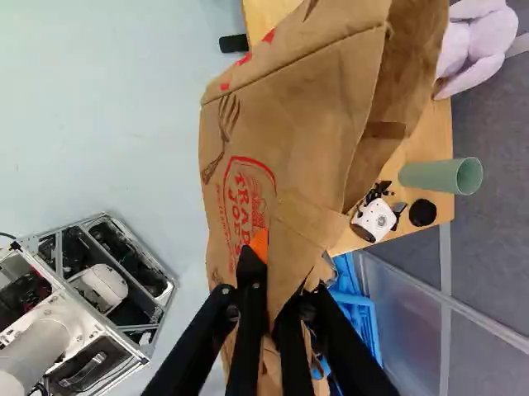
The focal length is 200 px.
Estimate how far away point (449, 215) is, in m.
0.679
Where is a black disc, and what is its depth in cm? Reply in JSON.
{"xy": [422, 212], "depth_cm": 62.8}
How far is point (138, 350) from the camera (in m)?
0.653
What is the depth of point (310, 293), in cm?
12.1
